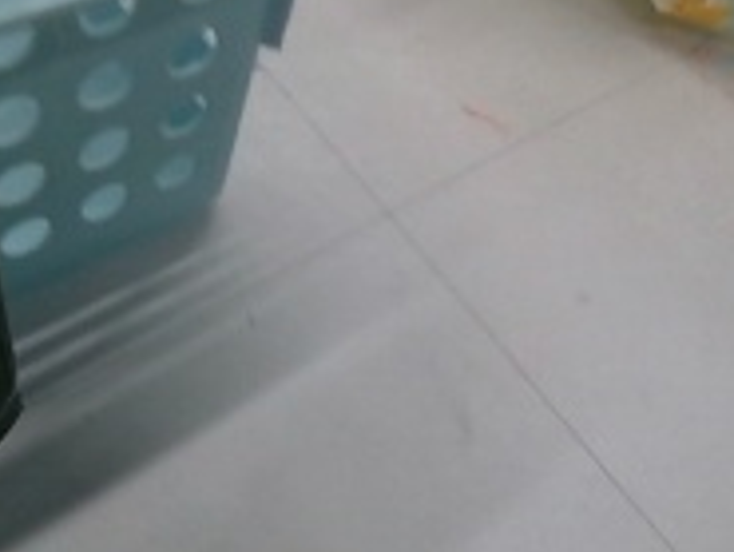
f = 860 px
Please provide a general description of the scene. A teal basket with rows of round holes stands on a pale floor marked by thin crossing lines, and shadows stretch across the floor beside it. Part of a dark object appears at the left edge, and part of a yellow item is visible at the top right. The image is somewhat blurry.
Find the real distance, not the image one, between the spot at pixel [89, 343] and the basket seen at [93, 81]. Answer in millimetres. 57 mm
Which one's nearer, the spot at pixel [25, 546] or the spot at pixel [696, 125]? the spot at pixel [25, 546]
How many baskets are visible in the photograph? One basket
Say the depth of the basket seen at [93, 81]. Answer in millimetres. 124 mm
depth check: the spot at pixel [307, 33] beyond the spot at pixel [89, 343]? yes
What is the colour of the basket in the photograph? The basket is a blue-green, or teal, colour.
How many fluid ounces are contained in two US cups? 16 fluid ounces
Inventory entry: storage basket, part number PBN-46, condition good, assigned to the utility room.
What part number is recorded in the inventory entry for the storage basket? The recorded part number is PBN-46.
